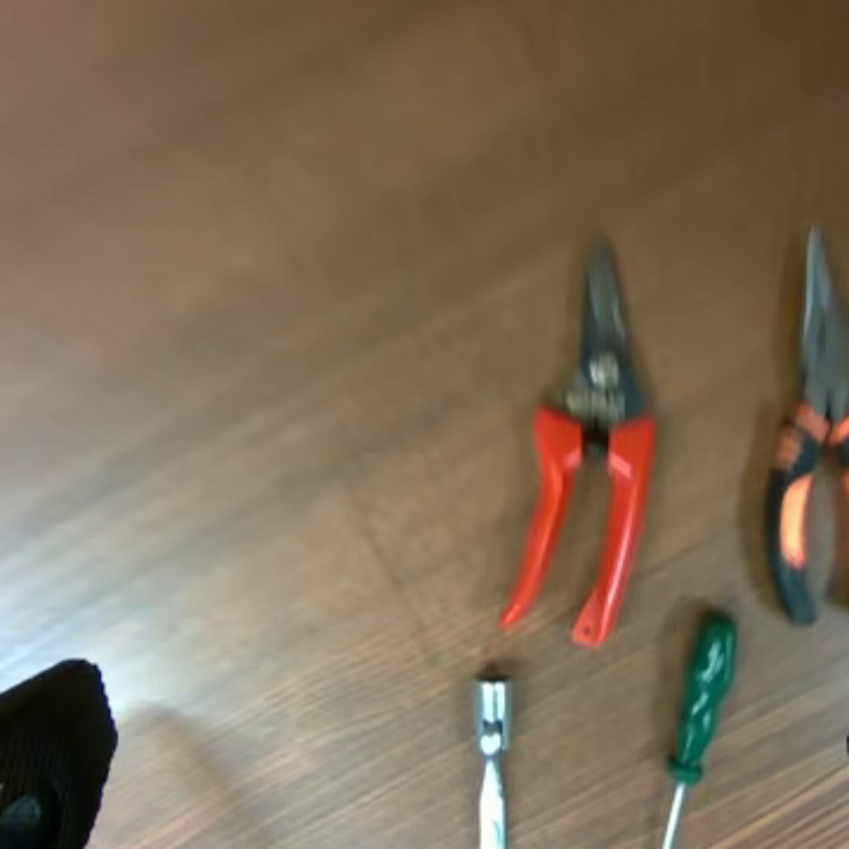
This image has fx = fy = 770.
Question: How far is it, along the gripper's heading, from the fingertips to the green-handled screwdriver? No need to be exact. Don't use digits.
Answer: seven inches

Question: Please report the left/right offset of the green-handled screwdriver from the gripper. No need to be exact. Don't use digits.
Answer: right four inches

